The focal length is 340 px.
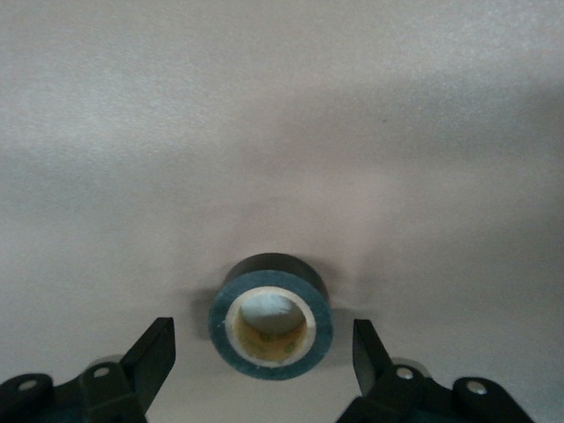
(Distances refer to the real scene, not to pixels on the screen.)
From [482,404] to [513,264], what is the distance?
7.2 cm

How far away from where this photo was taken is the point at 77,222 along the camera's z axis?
0.147 metres

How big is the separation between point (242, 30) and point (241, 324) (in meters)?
0.119

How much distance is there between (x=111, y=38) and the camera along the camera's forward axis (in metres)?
0.127

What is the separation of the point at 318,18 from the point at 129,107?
0.079m

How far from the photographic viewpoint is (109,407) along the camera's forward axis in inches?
3.34

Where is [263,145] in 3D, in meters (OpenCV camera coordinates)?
(-0.009, -0.027, 0.135)

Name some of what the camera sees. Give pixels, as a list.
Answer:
- black ring (270,328)

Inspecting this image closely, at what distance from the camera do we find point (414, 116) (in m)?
0.129

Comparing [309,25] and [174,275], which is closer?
[309,25]

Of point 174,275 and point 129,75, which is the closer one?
point 129,75

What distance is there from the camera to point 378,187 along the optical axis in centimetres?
13.7

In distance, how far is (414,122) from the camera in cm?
12.9

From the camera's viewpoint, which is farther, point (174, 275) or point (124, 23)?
point (174, 275)

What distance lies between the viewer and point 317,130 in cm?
13.2

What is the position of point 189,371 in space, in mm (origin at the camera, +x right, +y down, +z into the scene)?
(-46, 76, 165)

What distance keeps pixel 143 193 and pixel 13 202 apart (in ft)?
0.192

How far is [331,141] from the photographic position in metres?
0.133
